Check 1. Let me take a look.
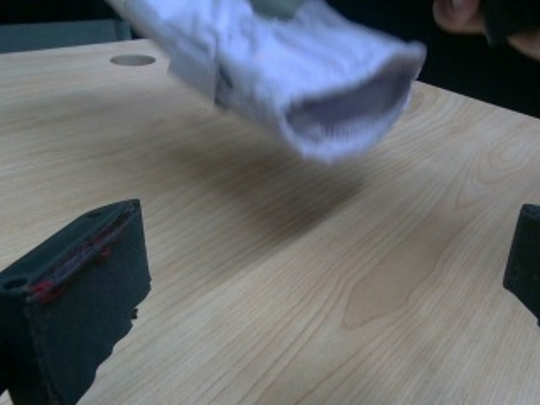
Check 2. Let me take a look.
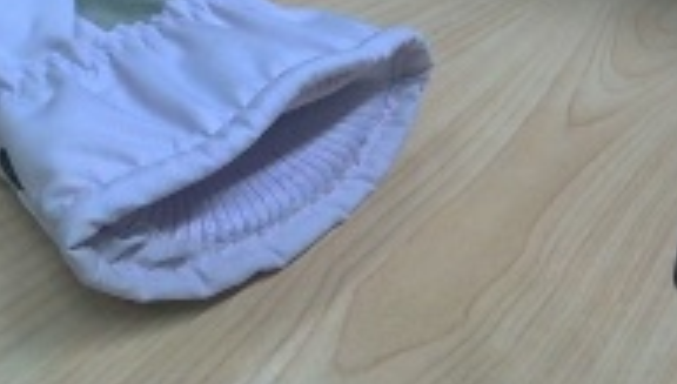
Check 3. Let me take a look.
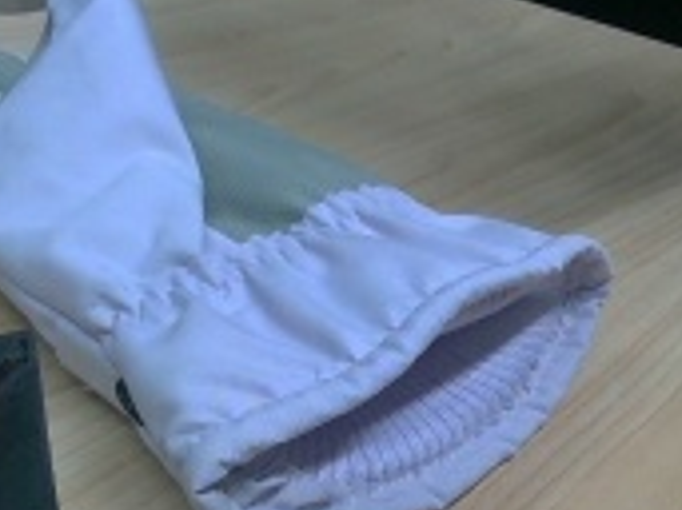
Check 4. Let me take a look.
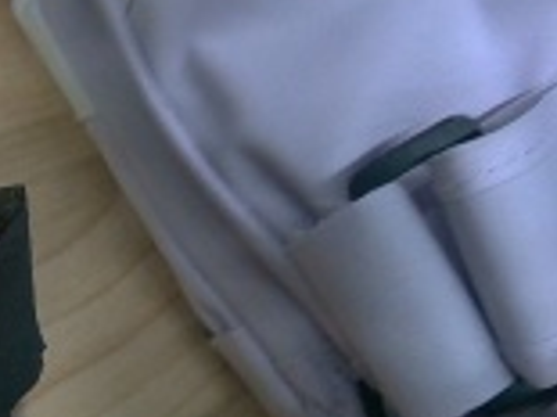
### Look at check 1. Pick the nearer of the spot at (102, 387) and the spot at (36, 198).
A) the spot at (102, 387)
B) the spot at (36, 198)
A

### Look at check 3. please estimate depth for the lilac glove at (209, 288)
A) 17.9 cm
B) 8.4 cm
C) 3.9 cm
A

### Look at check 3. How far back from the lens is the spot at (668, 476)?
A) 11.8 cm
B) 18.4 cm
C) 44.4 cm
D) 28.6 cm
B

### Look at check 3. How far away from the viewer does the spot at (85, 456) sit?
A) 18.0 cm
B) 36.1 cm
A

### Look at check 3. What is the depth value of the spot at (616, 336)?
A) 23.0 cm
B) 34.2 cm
A

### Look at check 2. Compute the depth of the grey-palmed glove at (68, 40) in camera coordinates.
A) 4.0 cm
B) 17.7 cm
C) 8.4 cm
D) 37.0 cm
B

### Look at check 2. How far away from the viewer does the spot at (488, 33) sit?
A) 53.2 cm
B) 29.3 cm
B

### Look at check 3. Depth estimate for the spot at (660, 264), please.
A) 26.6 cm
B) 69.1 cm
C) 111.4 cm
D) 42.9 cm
A

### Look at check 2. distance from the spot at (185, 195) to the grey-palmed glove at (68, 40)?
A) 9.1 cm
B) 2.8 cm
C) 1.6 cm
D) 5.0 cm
D

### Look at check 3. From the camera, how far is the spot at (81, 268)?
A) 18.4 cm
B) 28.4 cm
A

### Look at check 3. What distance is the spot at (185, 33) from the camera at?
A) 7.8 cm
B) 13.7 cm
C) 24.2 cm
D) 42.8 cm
D

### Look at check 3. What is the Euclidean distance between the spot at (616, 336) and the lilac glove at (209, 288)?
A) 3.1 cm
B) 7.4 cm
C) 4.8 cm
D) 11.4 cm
D

